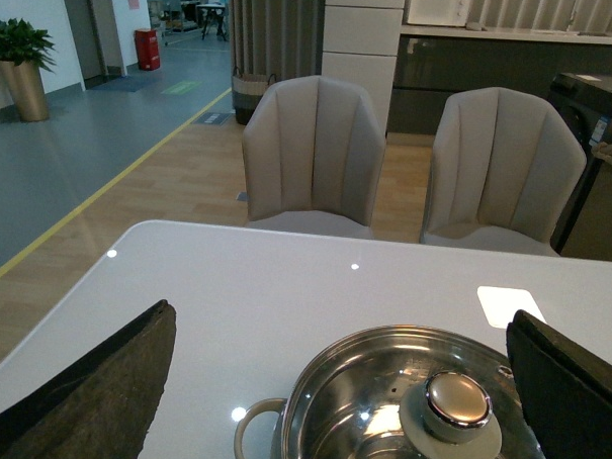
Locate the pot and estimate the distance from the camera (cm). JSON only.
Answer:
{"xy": [319, 373], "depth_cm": 36.0}

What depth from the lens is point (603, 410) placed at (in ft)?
0.236

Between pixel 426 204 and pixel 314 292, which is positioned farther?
pixel 426 204

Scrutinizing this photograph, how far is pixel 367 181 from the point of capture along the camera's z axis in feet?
4.513

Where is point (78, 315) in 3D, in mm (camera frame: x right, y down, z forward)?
(-346, 132, 606)

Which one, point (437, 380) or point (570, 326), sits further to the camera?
point (570, 326)

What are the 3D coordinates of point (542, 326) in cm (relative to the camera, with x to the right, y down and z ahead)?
(5.4, 2.2, 9.1)

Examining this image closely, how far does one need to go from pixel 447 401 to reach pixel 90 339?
1.643ft

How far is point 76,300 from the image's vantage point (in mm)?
636

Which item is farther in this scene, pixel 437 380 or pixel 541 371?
pixel 437 380

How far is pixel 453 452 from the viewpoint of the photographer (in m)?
0.258

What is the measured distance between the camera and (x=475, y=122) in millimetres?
1303

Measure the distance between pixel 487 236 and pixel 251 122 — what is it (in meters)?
0.904

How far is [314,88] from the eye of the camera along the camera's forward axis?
54.26 inches

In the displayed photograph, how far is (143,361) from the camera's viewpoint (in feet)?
0.268

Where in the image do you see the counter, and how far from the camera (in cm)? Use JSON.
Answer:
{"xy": [234, 278], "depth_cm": 69.8}

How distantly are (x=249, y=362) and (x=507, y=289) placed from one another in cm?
45.3

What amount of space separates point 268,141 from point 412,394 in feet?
3.913

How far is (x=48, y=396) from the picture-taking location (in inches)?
2.58
